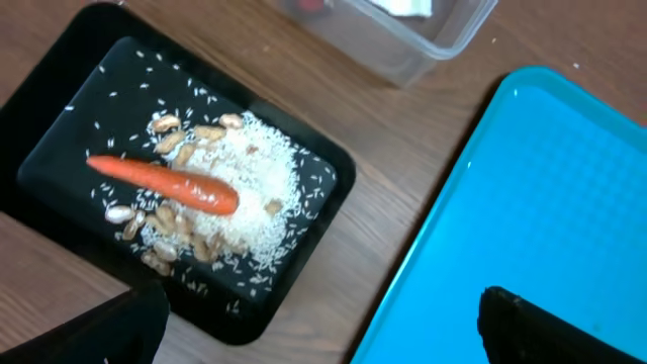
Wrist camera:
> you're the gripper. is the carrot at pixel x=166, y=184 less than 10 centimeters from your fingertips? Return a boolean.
False
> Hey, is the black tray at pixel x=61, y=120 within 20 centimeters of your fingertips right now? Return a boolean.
False
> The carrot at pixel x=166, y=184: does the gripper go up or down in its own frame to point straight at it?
Down
